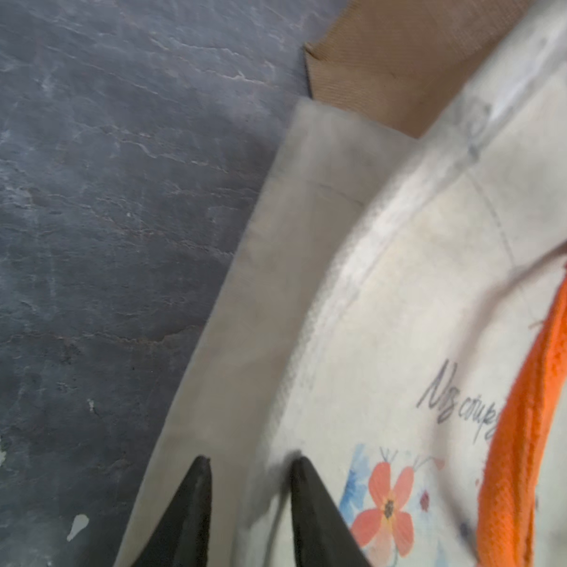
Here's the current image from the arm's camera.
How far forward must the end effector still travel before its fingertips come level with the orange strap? 0.019 meters
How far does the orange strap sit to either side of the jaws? right 0.108 meters
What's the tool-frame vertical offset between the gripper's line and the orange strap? down 0.032 meters
